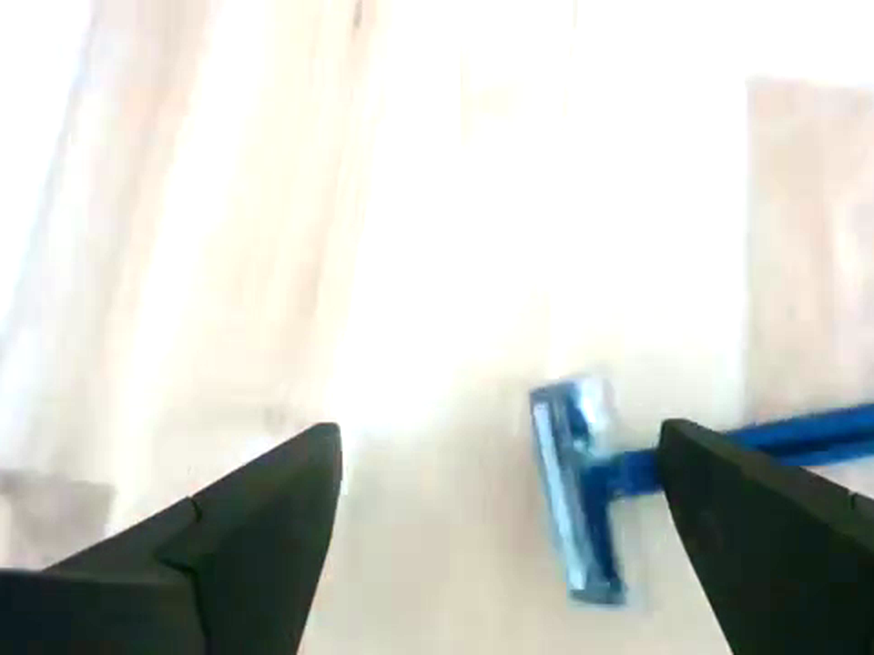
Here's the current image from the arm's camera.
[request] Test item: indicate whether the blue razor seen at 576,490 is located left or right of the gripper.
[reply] With respect to the fingers, the blue razor seen at 576,490 is located on the right.
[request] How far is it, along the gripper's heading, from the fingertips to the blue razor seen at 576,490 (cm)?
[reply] The gripper's remaining advance to be level with the blue razor seen at 576,490 is 0.6 cm.
